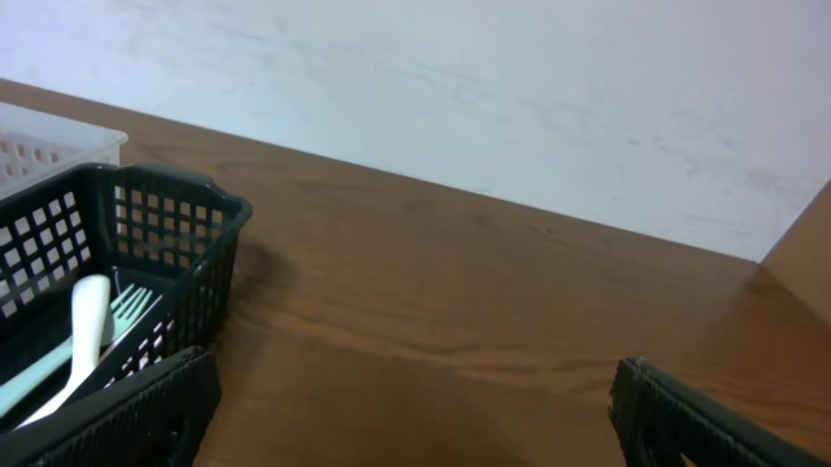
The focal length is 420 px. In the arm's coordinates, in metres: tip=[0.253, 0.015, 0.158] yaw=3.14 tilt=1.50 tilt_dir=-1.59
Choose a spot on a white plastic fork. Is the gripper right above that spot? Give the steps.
White plastic fork: pixel (39, 371)
Spot straight below the gripper: below the image
Offset right in the image ≈ -0.196 m
Offset up in the image ≈ 0.108 m
Image right, in the arm's axes = (cos(yaw), sin(yaw)) = (cos(3.14), sin(3.14)) = (-1.000, 0.002)
Image up, in the arm's axes = (-sin(yaw), cos(yaw)) = (-0.002, -1.000)
Move = offset right × image right + offset up × image up = -0.196 × (-1.000, 0.002) + 0.108 × (-0.002, -1.000) = (0.196, -0.108) m
Goal = tip + move = (0.253, 0.015) + (0.196, -0.108) = (0.449, -0.093) m
Distance to move = √(0.196² + (-0.108)²) = 0.224 m
Lined up (within 0.02 m)? 0.224 ≥ 0.02, so no
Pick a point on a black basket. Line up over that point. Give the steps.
Black basket: pixel (136, 222)
Spot straight below the gripper: below the image
Offset right in the image ≈ -0.192 m
Offset up in the image ≈ 0.211 m
Image right, in the arm's axes = (cos(yaw), sin(yaw)) = (cos(3.14), sin(3.14)) = (-1.000, 0.002)
Image up, in the arm's axes = (-sin(yaw), cos(yaw)) = (-0.002, -1.000)
Move = offset right × image right + offset up × image up = -0.192 × (-1.000, 0.002) + 0.211 × (-0.002, -1.000) = (0.192, -0.211) m
Goal = tip + move = (0.253, 0.015) + (0.192, -0.211) = (0.445, -0.196) m
Distance to move = √(0.192² + (-0.211)²) = 0.285 m
Lined up before moving (within 0.02 m)? 0.285 ≥ 0.02, so no
